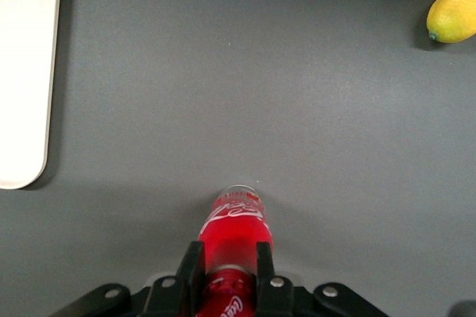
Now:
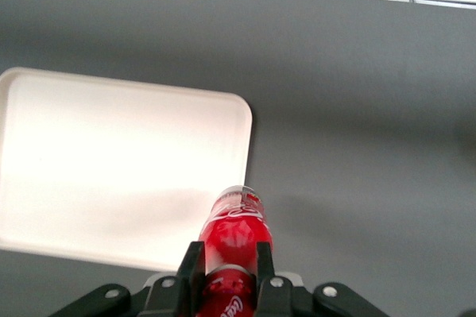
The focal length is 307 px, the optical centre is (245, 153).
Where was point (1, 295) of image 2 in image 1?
out of view
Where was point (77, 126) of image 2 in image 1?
out of view
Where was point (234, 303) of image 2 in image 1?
moved
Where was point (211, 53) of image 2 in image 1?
out of view
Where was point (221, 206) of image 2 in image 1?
moved
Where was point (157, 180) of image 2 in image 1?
out of view
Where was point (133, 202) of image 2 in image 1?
out of view
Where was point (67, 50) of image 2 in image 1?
out of view
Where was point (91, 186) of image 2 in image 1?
out of view
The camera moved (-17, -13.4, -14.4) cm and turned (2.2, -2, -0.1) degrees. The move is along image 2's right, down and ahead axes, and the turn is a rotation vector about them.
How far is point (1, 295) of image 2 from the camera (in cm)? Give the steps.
Same point in image 1: out of view, so can't triangulate
Estimated depth ≈ 46.3 cm
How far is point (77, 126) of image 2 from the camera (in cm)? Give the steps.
Same point in image 1: out of view, so can't triangulate
Estimated depth ≈ 45.2 cm
